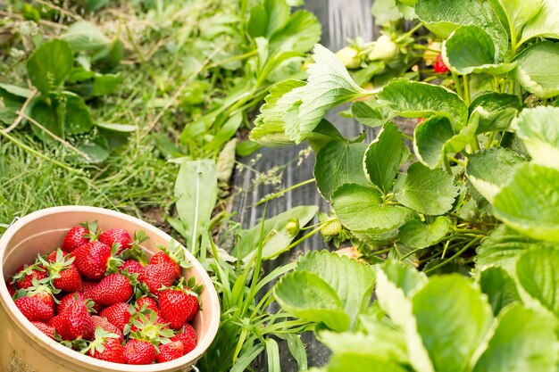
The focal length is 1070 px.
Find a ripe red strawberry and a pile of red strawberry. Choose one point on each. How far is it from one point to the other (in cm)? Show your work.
Ripe red strawberry: at (95, 260), depth ≈ 90.5 cm
Pile of red strawberry: at (110, 297), depth ≈ 89.8 cm
Difference across the image ≈ 3.4 cm
Depth difference = 90.5 − 89.8 = 0.7 cm
Distance = √(difference across the image² + depth difference²) = √(3.4² + 0.7²) = 3.5 cm
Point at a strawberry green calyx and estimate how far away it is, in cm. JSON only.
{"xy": [148, 327], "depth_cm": 86.7}
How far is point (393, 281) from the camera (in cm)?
67.7
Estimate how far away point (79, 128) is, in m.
1.162
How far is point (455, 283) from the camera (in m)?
0.639
